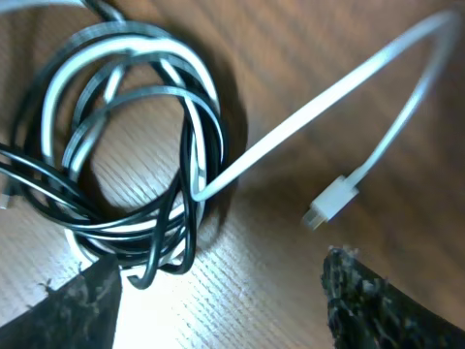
Not the length, the width: how wide is the plug seen at (340, 192)? I need it in meters. Use a full sentence.
Answer: The plug seen at (340, 192) has a width of 0.011 meters.
How long is the plug seen at (340, 192) in actual size? I need it in meters. Use a full sentence.
Answer: Judging from the image, the plug seen at (340, 192) is about 0.025 meters long.
